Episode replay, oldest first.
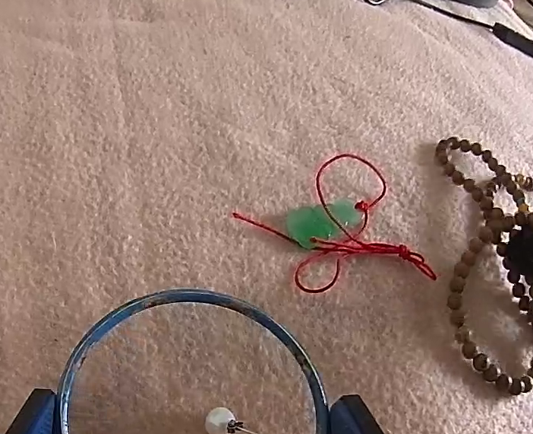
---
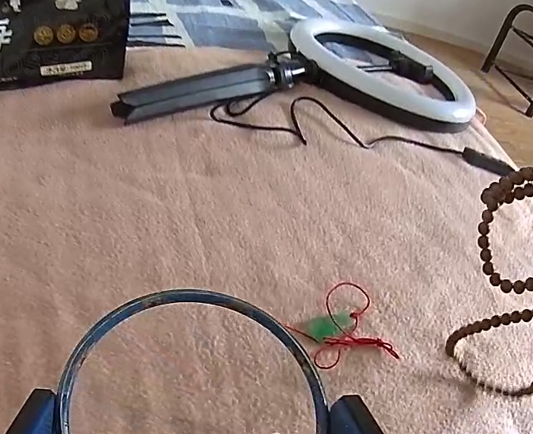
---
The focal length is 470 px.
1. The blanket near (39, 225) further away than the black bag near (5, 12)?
No
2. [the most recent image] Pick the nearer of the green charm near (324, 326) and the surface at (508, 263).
The green charm near (324, 326)
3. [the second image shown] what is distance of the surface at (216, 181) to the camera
Around 35.0cm
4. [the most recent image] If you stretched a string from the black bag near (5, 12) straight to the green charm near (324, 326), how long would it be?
Around 36.2cm
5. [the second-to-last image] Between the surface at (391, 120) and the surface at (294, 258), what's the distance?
Around 10.6cm
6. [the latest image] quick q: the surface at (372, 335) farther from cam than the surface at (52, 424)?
Yes
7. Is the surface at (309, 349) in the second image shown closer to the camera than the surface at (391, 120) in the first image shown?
No
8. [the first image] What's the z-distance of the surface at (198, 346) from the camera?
Around 13.7cm
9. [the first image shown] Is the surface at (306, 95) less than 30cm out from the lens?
Yes
